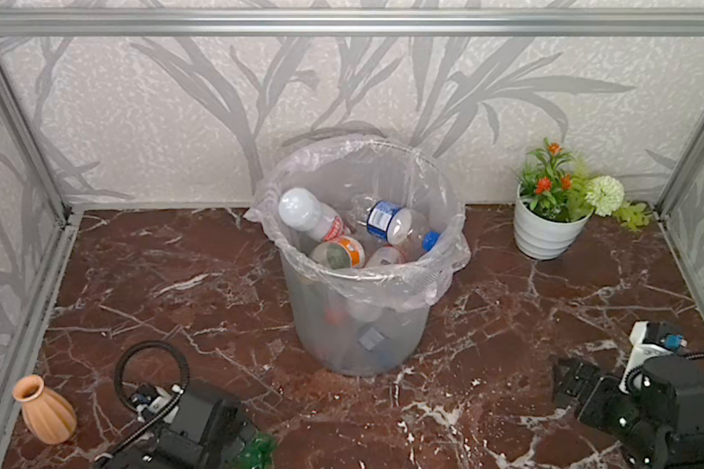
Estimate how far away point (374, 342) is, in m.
0.94
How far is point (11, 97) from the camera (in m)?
1.04
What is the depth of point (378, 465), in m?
0.91
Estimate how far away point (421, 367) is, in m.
1.01
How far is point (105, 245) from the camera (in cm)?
117.4
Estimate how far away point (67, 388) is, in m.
0.99
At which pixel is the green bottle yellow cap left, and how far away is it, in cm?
(262, 453), 87.6 cm
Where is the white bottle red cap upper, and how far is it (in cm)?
(300, 208), 87.2 cm
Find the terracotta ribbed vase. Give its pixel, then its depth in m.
(51, 417), 0.875 m
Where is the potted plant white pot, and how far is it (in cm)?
(538, 238), 109.4 cm
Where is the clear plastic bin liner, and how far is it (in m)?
(334, 171), 0.936 m
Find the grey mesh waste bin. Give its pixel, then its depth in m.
(356, 333), 0.918 m
